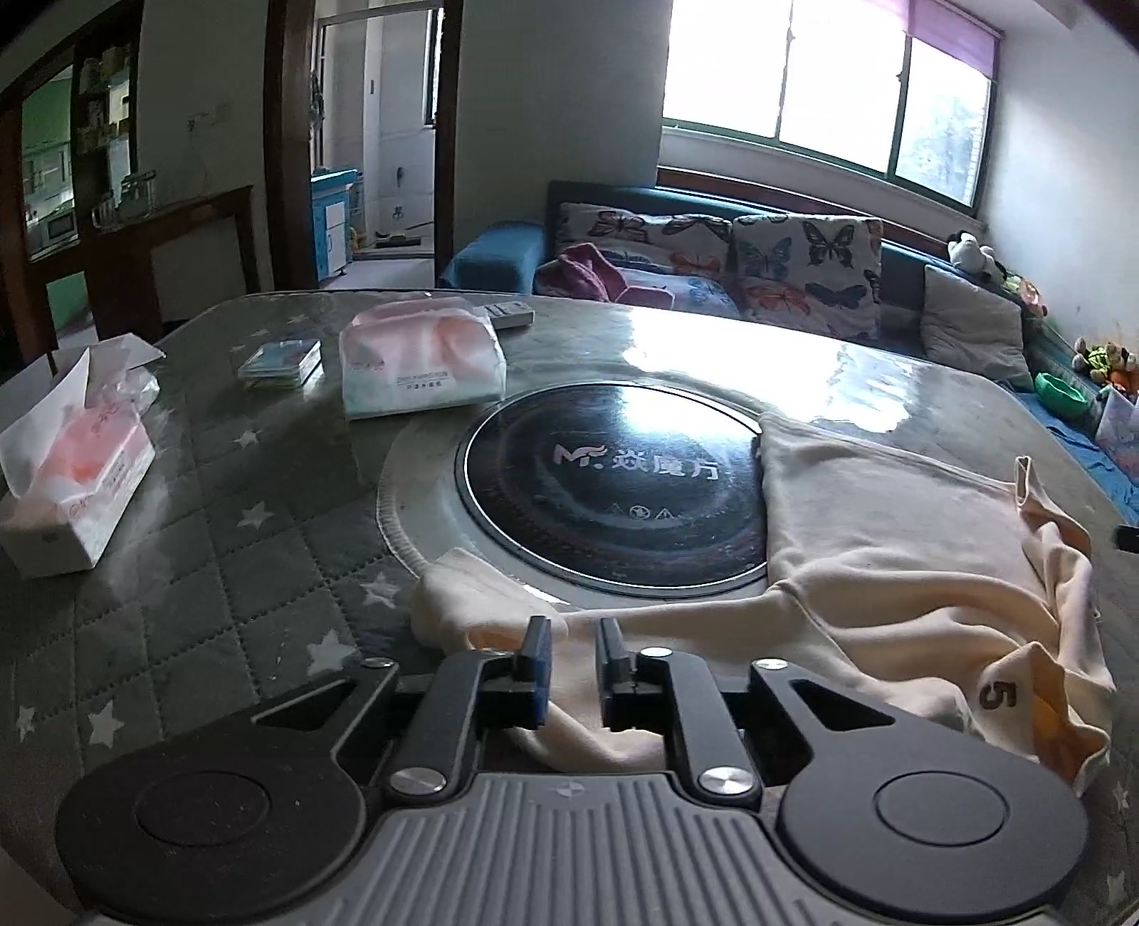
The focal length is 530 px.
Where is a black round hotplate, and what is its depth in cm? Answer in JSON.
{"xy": [618, 486], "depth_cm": 34.0}
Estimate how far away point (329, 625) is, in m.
0.23
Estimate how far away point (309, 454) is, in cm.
33.7
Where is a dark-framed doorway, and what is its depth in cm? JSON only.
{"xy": [298, 88], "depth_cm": 151.3}
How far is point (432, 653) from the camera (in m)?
0.23
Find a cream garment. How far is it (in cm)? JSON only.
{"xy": [935, 590], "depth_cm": 24.8}
